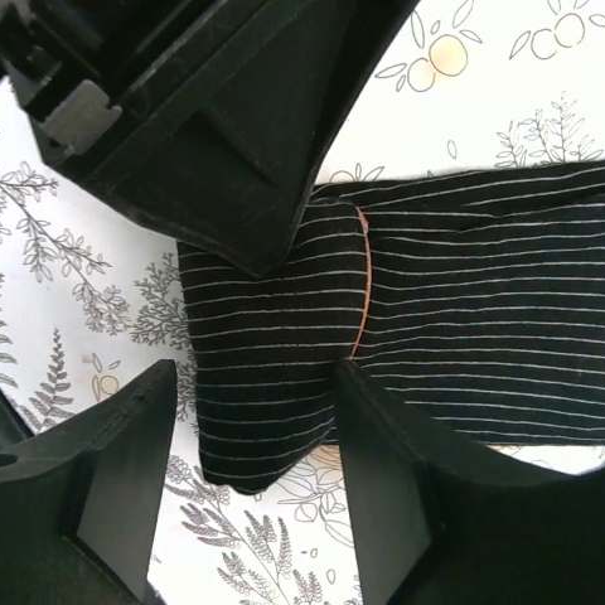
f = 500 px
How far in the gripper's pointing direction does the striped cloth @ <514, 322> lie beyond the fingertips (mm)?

The along-axis distance from the fingertips to the striped cloth @ <514, 322> works out to 20 millimetres.

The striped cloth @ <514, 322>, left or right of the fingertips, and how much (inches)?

The lateral shift required before the jaws line up with the striped cloth @ <514, 322> is 3.4 inches right.

